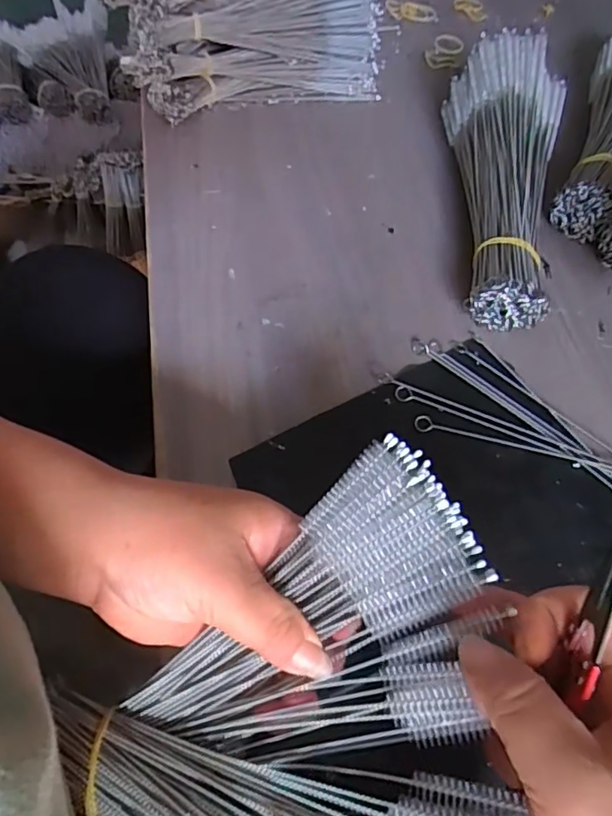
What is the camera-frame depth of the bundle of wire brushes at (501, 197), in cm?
42.5
